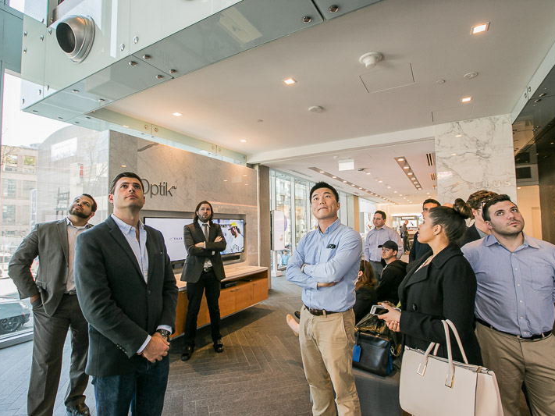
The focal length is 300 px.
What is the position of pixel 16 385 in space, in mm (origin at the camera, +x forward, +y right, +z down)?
(2879, -2594, 1756)

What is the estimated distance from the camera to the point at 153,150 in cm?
447

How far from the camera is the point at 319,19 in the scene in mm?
2126

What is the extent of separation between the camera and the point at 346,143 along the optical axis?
5.91 m

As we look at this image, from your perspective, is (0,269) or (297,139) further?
(297,139)

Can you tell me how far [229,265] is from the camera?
229 inches

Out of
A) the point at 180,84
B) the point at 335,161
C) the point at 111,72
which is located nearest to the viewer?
the point at 111,72

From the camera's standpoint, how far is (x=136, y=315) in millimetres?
1576

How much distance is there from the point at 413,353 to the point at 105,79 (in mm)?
3456

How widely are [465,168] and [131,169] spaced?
16.7 feet

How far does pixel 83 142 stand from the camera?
13.3ft

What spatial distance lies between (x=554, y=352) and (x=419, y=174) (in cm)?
864

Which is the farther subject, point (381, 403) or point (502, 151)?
point (502, 151)

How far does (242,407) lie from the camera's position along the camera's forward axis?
2596mm

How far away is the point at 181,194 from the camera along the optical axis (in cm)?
485

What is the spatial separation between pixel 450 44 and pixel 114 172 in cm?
404

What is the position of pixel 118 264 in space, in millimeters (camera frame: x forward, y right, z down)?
(1542, -839, 296)

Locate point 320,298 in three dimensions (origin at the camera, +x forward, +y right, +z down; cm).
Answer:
(202, 29, 61)

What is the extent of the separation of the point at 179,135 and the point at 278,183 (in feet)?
16.0

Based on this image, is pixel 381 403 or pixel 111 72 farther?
pixel 111 72

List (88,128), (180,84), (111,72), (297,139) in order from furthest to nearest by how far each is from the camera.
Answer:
(297,139) > (88,128) > (180,84) > (111,72)

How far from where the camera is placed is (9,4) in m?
3.65

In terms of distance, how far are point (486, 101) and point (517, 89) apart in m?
0.40
